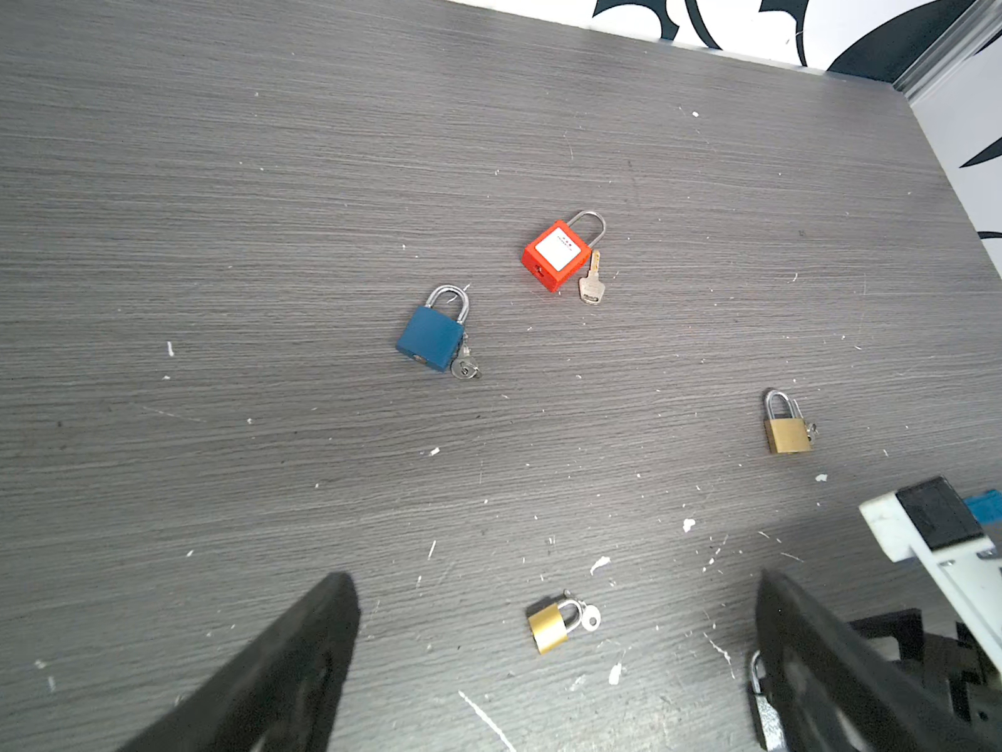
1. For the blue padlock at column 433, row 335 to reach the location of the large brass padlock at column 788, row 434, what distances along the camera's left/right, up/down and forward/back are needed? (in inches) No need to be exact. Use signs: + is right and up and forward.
[11, -3, 2]
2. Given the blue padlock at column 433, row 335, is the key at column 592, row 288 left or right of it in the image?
right
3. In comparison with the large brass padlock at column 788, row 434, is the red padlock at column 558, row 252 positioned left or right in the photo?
left
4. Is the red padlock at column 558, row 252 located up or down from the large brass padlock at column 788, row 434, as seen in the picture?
up
